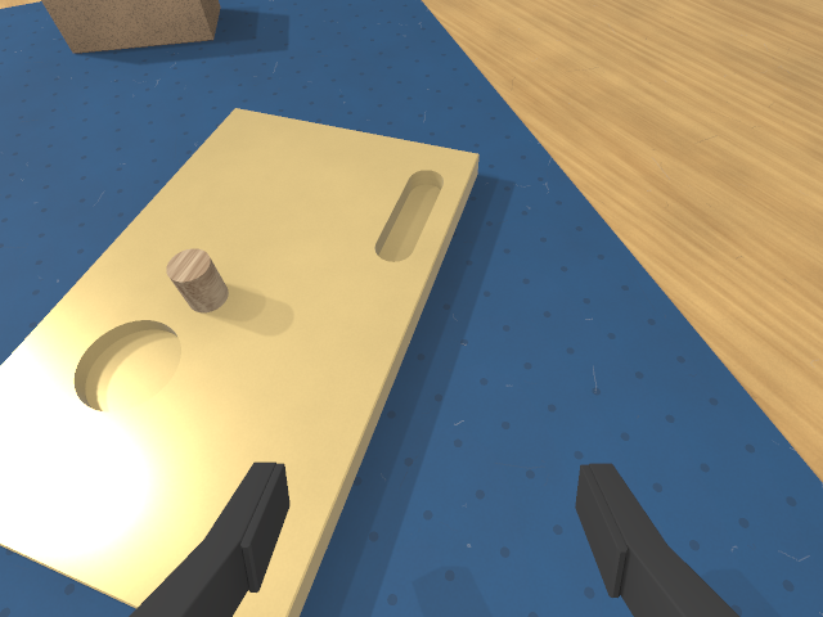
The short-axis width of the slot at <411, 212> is 16 millimeters.
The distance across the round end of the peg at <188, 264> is 15 millimeters.
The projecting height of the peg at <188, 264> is 18 millimeters.
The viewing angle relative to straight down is 35 degrees.
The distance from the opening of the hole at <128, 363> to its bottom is 6 millimeters.
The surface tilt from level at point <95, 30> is 90 degrees.
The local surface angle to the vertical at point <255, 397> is 90 degrees.
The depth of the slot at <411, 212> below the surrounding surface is 8 millimeters.
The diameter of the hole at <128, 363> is 35 millimeters.
